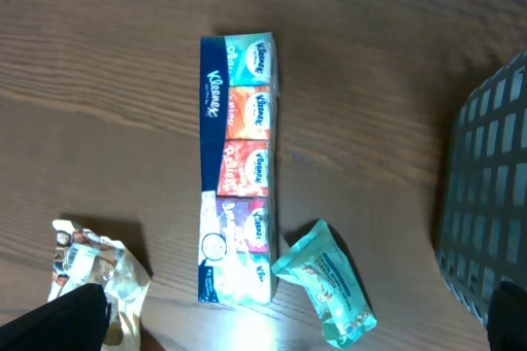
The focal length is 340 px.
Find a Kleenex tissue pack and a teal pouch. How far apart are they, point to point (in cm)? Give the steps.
Kleenex tissue pack: at (237, 62), depth: about 32.7 cm
Teal pouch: at (313, 267), depth: about 32.8 cm
Gap across the image: about 21.4 cm
Depth gap = 32.8 - 32.7 = 0.1 cm
Straight-line distance = sqrt(gap across the image^2 + depth gap^2) = sqrt(21.4^2 + 0.1^2) = 21.4 cm
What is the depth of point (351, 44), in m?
0.379
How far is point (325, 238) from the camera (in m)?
0.359
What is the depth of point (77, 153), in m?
0.401
